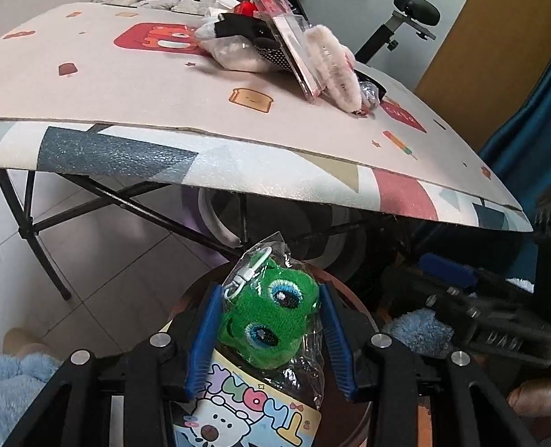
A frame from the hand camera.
For this image, determine the depth of the spot at pixel (127,107). I need it in meters.
0.180 metres
nearer the camera? the spot at pixel (289,195) or the spot at pixel (85,249)
The spot at pixel (289,195)
Need to know the nearer one: the spot at pixel (472,117) or the spot at pixel (343,93).
The spot at pixel (343,93)
How far away from the viewer does the spot at pixel (308,108) sit, in meters?
0.275 metres
